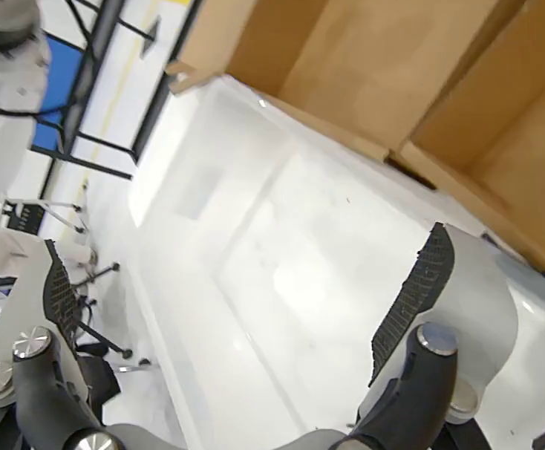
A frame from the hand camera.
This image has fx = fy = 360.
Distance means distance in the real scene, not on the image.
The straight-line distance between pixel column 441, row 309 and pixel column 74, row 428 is 7.9 centimeters.
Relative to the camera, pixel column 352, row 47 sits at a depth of 31.9 centimeters.
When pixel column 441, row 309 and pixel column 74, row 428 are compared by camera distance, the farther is pixel column 441, row 309.
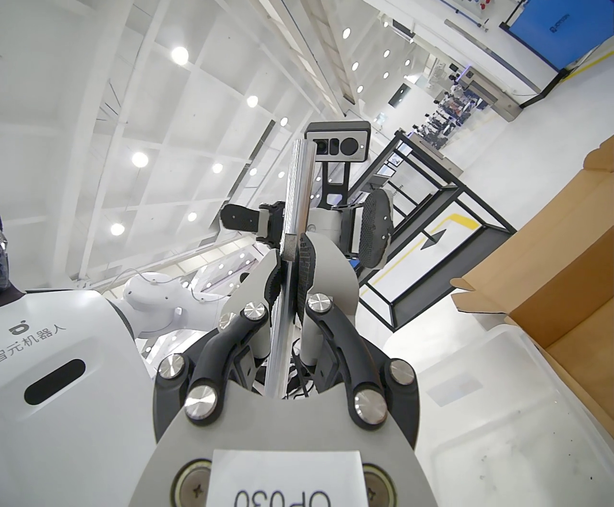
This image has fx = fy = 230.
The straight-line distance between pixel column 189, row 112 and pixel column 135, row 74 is 92.6 centimeters.
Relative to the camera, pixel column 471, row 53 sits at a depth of 254.4 centimeters.
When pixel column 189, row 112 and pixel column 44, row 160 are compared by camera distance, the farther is pixel column 189, row 112.
